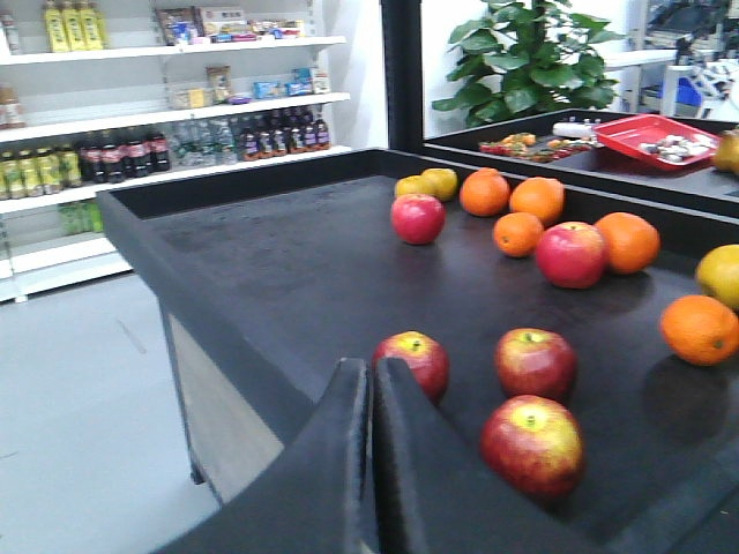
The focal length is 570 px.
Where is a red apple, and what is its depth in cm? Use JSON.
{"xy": [570, 253], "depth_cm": 77.7}
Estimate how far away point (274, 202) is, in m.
1.32
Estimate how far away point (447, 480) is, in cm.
7.4
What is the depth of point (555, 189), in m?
1.03
